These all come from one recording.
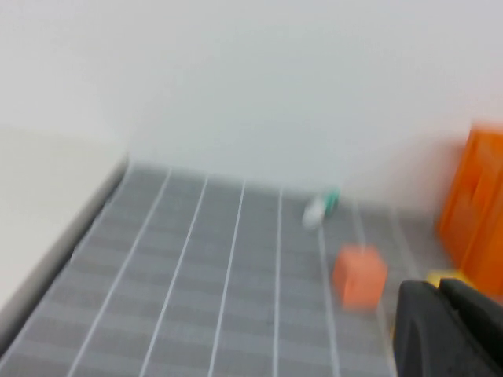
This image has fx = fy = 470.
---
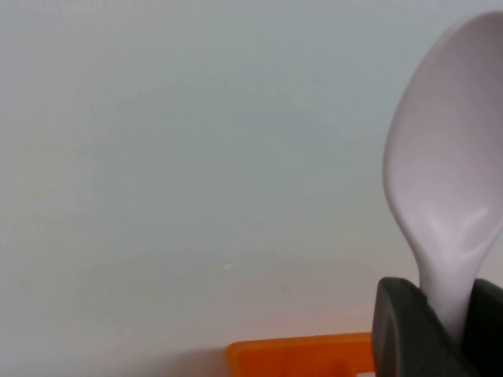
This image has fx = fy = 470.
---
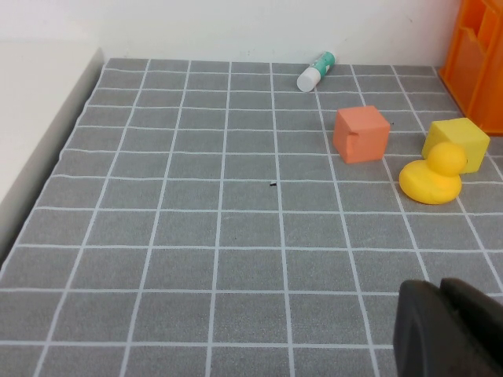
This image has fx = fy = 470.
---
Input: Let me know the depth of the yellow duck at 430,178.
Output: 38 cm.
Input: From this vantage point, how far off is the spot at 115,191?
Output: 40 cm.
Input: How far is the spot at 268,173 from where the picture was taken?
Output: 42 cm.
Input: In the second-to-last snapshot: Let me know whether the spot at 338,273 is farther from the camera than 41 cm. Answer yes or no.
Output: No.
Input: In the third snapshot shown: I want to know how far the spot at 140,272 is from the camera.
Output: 33 cm.
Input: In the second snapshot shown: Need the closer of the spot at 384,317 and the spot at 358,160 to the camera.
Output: The spot at 384,317.
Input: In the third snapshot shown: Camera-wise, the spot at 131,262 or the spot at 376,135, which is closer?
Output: The spot at 131,262.
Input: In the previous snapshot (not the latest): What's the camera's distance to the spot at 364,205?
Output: 30 cm.
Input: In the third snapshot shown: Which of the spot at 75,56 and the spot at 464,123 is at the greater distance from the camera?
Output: The spot at 75,56.
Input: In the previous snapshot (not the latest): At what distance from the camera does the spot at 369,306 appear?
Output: 33 cm.
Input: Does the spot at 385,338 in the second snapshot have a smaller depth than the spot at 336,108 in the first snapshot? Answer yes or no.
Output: Yes.
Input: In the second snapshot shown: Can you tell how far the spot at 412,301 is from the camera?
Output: 10 cm.
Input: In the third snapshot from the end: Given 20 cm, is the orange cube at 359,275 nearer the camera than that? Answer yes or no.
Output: No.
